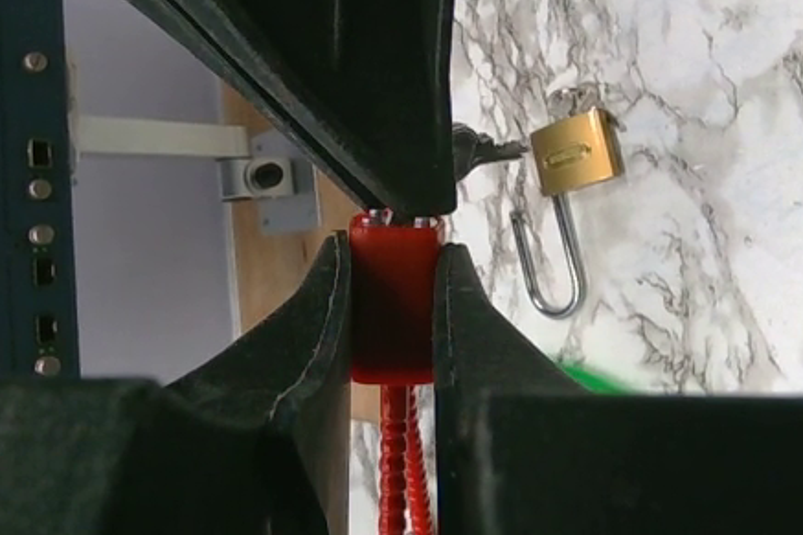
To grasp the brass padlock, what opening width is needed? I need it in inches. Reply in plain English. The brass padlock is roughly 2 in across.
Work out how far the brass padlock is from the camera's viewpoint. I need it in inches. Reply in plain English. In camera coordinates, the brass padlock has a depth of 18 in.
